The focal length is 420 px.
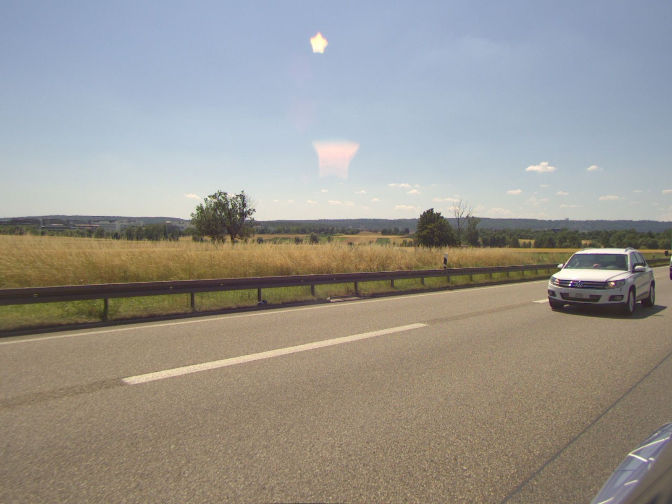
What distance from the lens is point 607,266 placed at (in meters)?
11.5

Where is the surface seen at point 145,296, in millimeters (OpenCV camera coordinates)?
(-4893, 1094, 10416)

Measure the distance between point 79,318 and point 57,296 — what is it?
0.58 m

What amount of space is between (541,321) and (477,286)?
9.14 metres

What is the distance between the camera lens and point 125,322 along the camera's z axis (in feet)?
27.6

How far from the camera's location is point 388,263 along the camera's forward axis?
20769mm

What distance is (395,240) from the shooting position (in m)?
24.5

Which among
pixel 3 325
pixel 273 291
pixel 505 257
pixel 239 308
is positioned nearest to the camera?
pixel 3 325

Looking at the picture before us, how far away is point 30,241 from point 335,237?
12417mm

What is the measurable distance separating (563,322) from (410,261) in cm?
1298

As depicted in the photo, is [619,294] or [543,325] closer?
[543,325]

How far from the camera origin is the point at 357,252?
2232 centimetres

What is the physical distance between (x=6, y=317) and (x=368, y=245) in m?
17.8

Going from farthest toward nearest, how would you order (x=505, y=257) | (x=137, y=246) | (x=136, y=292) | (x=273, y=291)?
1. (x=505, y=257)
2. (x=137, y=246)
3. (x=273, y=291)
4. (x=136, y=292)

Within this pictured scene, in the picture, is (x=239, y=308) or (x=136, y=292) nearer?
(x=136, y=292)

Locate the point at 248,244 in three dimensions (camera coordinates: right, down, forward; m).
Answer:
(-3.45, -0.30, 16.18)

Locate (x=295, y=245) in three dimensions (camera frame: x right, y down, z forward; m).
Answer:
(-1.85, -0.27, 18.85)

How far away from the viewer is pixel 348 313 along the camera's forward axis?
32.6ft

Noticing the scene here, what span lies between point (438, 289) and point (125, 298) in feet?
37.3

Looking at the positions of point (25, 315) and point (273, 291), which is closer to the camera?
point (25, 315)

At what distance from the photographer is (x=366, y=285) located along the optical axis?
15096 mm

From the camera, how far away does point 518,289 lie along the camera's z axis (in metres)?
16.9

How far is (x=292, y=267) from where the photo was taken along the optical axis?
1613 cm
